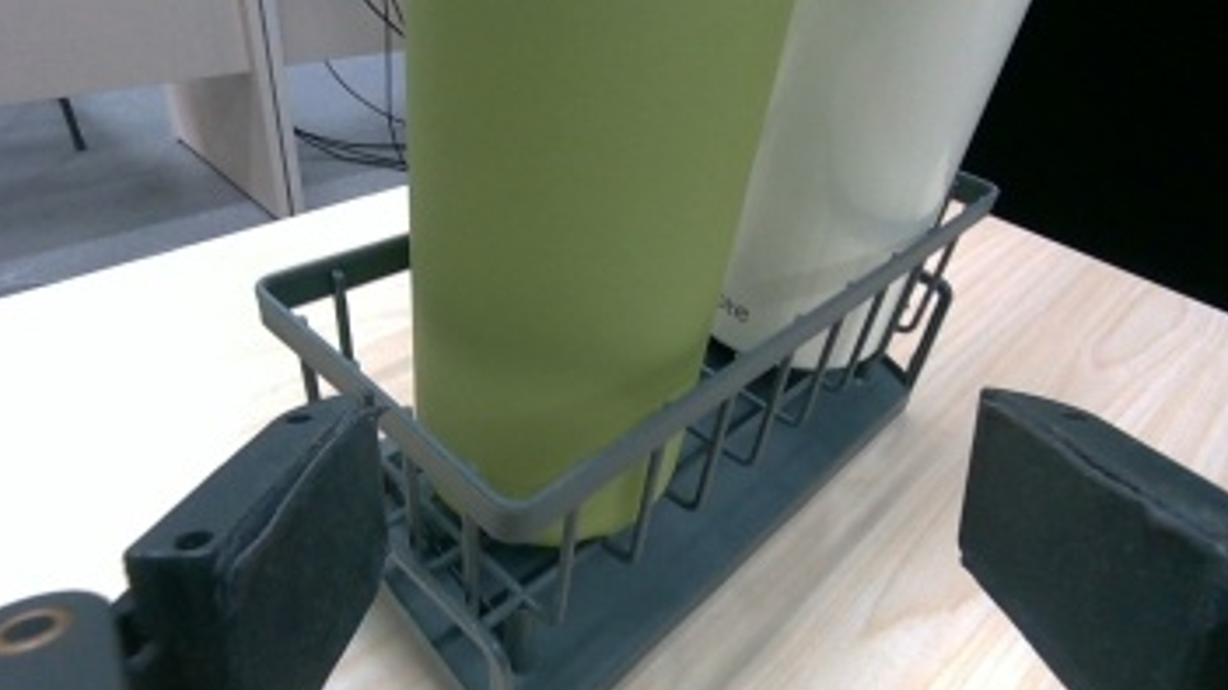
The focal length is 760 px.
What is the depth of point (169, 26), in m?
1.36
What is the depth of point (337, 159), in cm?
191.6
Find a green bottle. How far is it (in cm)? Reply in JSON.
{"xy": [593, 57], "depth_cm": 11.5}
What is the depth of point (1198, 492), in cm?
7.0
